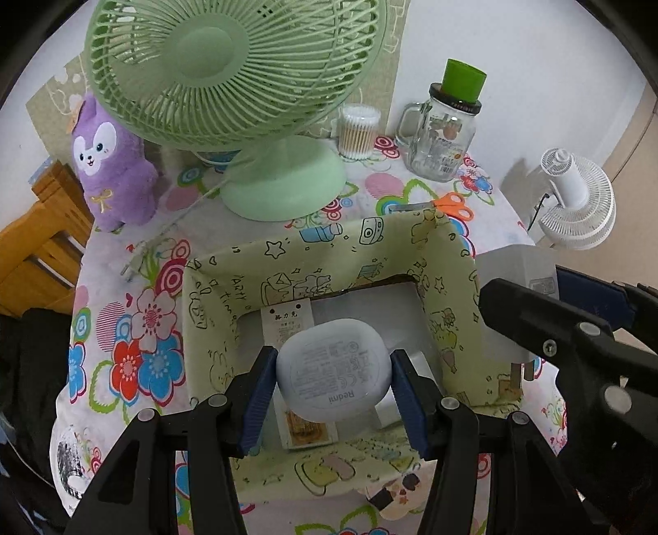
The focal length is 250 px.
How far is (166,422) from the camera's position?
0.210 feet

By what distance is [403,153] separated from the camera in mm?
357

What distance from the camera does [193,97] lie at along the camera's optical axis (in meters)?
0.107

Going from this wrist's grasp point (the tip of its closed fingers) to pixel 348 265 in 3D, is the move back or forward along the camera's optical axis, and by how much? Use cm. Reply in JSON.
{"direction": "forward", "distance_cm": 6.3}

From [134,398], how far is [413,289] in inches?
12.64

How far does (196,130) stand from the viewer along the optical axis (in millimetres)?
137

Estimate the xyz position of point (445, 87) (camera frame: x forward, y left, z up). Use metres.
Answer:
(0.215, -0.141, 0.247)

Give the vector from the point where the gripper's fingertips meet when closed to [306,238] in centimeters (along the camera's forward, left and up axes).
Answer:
(2.9, 1.6, 6.6)

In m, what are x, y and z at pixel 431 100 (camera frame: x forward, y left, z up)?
(0.242, -0.129, 0.241)

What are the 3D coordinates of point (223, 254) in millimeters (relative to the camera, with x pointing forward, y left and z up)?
(152, 70, 21)

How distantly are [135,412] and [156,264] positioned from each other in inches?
6.96

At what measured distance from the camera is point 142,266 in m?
0.255

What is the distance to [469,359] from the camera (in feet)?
0.545

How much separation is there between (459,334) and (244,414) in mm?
166

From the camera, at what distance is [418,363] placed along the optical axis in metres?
0.189

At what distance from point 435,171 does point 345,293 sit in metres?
0.234

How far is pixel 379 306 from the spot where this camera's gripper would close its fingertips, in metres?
0.118

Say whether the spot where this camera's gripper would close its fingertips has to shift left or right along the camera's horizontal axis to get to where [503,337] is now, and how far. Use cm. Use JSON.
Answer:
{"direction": "right", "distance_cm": 6.6}

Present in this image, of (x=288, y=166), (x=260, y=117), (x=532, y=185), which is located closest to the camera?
(x=260, y=117)

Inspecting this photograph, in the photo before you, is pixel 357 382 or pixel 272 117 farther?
pixel 272 117

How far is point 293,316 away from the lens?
0.679ft

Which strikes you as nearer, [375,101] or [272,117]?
[272,117]

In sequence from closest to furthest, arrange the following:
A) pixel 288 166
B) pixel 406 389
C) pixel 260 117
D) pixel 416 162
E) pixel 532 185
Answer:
1. pixel 406 389
2. pixel 260 117
3. pixel 288 166
4. pixel 416 162
5. pixel 532 185

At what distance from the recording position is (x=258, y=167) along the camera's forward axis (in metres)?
0.288

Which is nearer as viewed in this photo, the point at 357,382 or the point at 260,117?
the point at 357,382

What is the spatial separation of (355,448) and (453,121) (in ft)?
1.185
